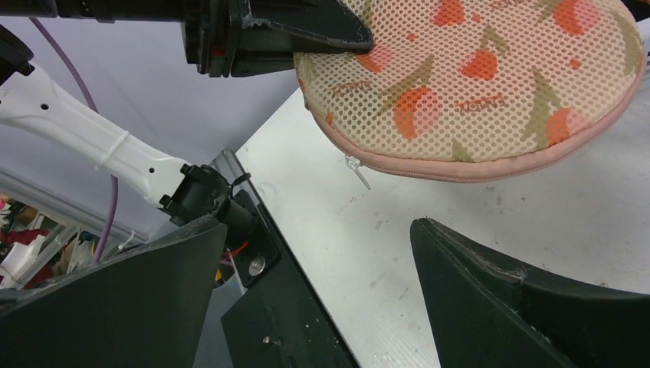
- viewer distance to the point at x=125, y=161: 0.39 m
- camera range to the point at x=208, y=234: 0.13 m
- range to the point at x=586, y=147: 0.31 m
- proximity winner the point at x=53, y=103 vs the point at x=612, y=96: the point at x=612, y=96
